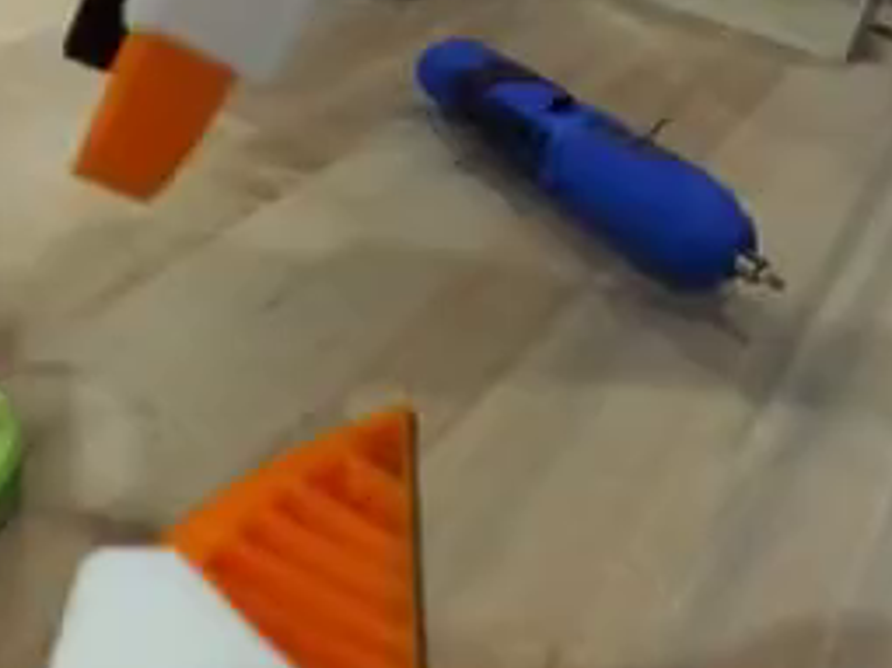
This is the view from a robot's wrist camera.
the screwdriver at (585, 155), width
Answer:
4 cm.
What's the z-distance of the screwdriver at (585, 155) from the camera?
Answer:
57 cm.
